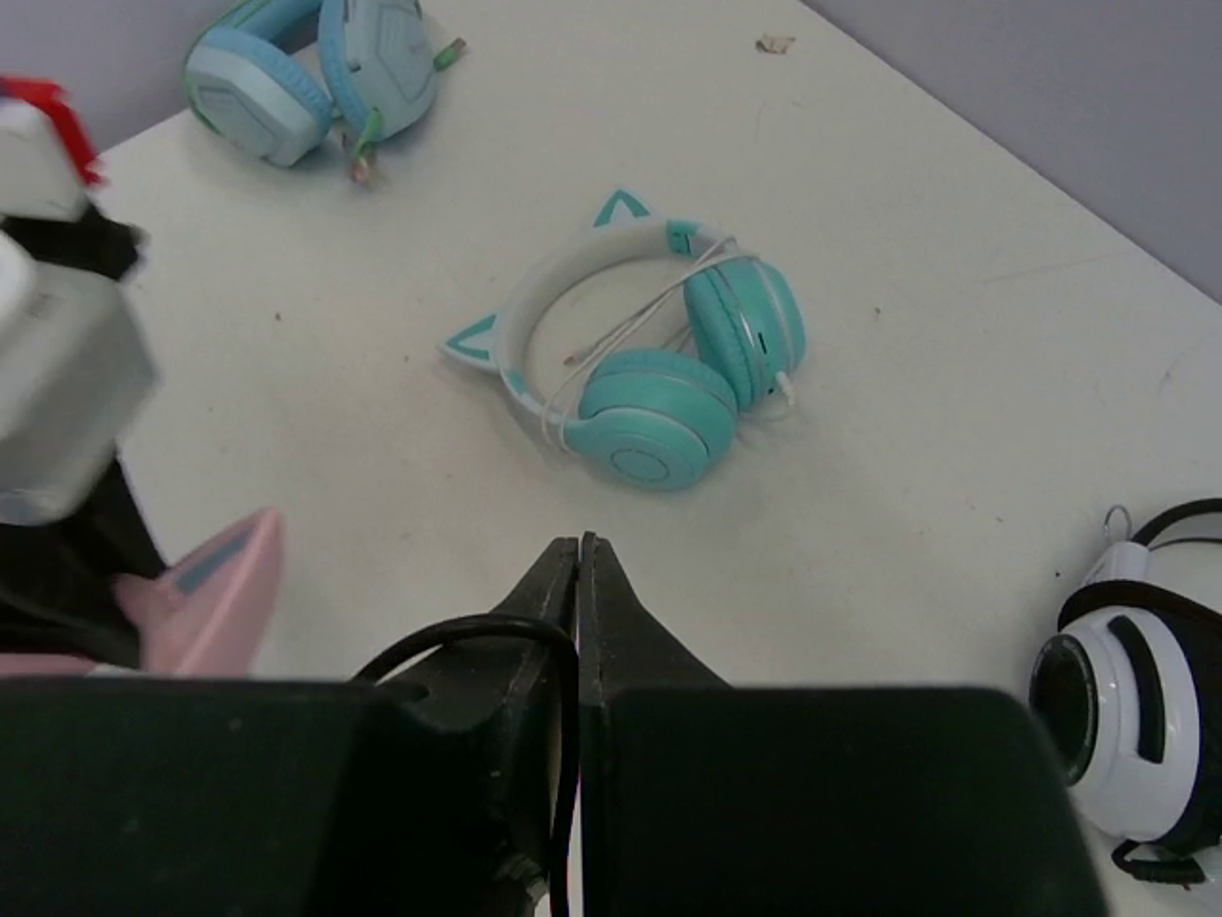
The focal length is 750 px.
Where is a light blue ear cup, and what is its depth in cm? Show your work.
Pixel: (659, 415)
Edge pixels: (587, 384), (724, 452)
Size in the image = sqrt((724 - 587)^2 + (452 - 384)^2) = 153 px
Actual size: about 8.2 cm
Depth = focal length * actual size / size in the image = 750 * 8.2 / 153 = 40.2 cm
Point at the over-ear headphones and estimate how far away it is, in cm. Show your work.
Pixel: (252, 94)
Edge pixels: (186, 83), (436, 83)
Size in the image = 436 - 186 = 250 px
Actual size: about 17.3 cm
Depth = focal length * actual size / size in the image = 750 * 17.3 / 250 = 51.9 cm
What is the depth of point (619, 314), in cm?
49.8
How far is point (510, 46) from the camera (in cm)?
61.8
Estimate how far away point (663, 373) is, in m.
0.388
